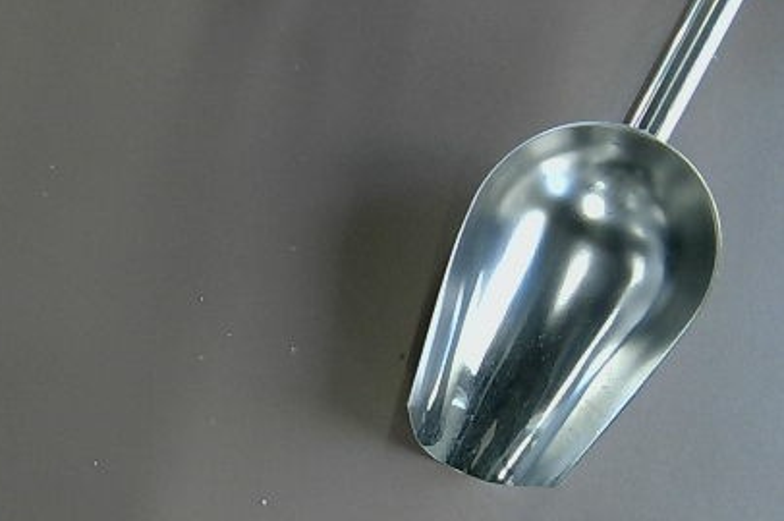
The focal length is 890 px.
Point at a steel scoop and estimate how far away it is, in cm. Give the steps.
Location: (568, 307)
Edge pixels: (511, 152), (719, 235)
Apparent size = sqrt((719 - 511)^2 + (235 - 152)^2) = 224 px
Physical size: about 8.3 cm
Depth = focal length * physical size / apparent size = 890 * 8.3 / 224 = 33.0 cm
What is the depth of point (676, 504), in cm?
37.3
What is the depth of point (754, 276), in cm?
38.1
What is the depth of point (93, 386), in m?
0.365
